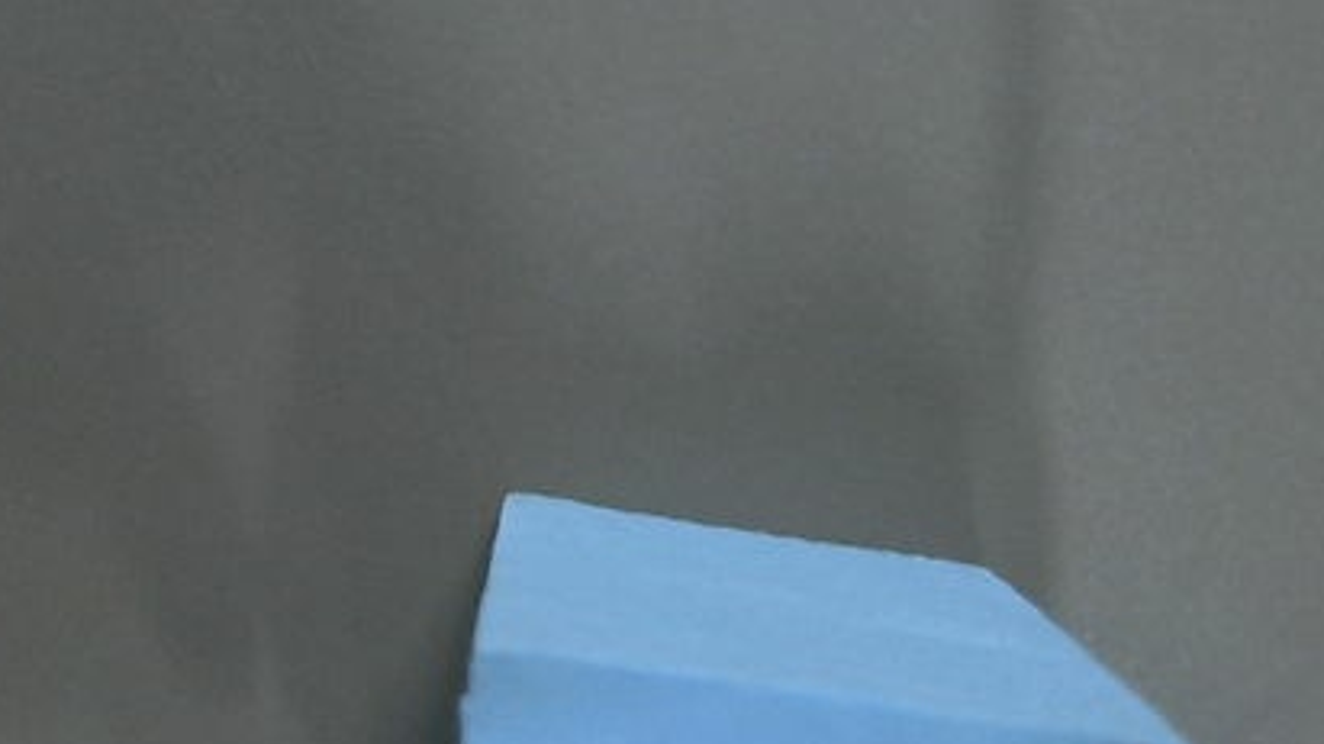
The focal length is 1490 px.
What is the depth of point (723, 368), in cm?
18.2
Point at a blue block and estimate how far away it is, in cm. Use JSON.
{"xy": [723, 726], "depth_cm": 12.0}
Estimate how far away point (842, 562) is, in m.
0.17
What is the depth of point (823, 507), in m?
0.18
